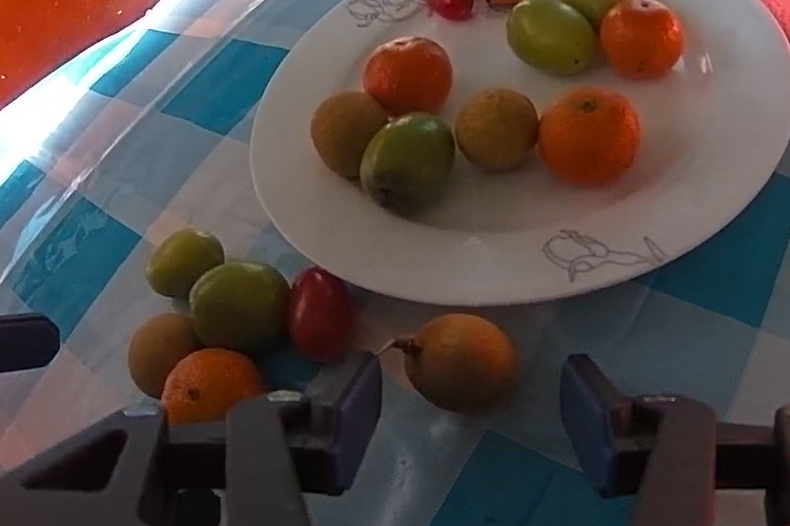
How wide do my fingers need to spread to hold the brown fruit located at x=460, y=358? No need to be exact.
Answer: 3 cm
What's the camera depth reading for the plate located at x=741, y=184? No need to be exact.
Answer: 18 cm
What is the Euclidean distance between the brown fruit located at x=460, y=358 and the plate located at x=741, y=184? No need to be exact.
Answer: 10 cm
